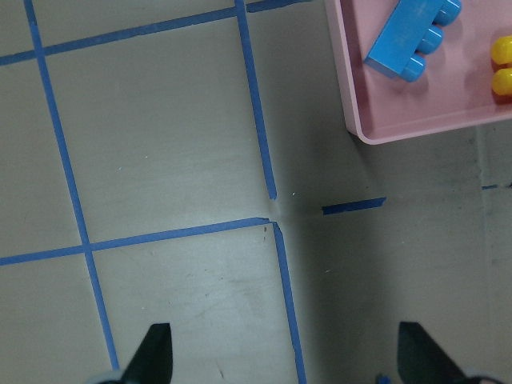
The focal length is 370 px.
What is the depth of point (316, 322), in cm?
46.1
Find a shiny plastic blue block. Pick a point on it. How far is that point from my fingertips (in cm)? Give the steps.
Where the fingertips would meet: at (286, 326), depth ≈ 16.0 cm
Shiny plastic blue block: at (410, 32), depth ≈ 37.2 cm
Ahead = object depth − fingertip depth = 37.2 − 16.0 = 21.2 cm
Right of the fingertips ≈ 14.0 cm
Down from the fingertips ≈ -21.9 cm
Straight-line distance = √(ahead² + right² + down²) = √(21.2² + 14.0² + (-21.9)²) = 33.5 cm
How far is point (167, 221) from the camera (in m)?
0.453
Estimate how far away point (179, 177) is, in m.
0.444
